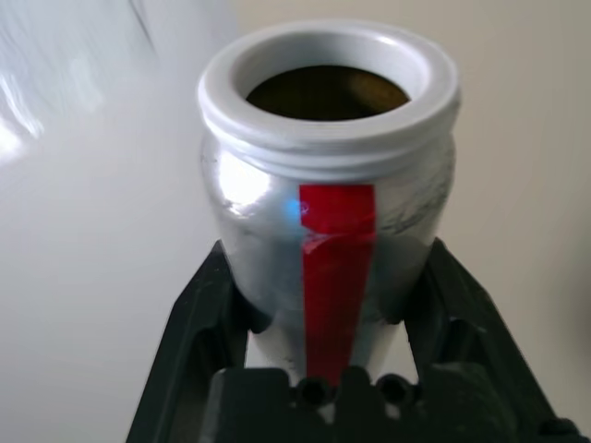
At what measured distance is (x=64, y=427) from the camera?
362mm

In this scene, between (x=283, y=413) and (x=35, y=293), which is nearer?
(x=283, y=413)

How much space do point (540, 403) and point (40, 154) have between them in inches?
15.77

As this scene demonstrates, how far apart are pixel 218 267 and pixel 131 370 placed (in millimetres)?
321

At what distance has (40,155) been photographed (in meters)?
0.334

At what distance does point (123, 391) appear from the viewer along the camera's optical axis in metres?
0.355

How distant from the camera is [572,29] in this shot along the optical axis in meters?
0.153

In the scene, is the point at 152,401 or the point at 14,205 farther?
the point at 14,205

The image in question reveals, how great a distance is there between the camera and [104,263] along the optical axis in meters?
0.345

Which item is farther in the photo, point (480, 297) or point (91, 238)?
point (91, 238)

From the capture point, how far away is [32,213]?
0.340m

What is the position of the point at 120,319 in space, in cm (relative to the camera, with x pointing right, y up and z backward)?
(-16.9, -9.3, -35.0)

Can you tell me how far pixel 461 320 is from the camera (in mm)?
78

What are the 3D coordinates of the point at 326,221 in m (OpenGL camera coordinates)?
(0.005, 0.000, -0.062)

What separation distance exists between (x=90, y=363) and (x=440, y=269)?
1.235 feet

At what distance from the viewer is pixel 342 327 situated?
8.4cm
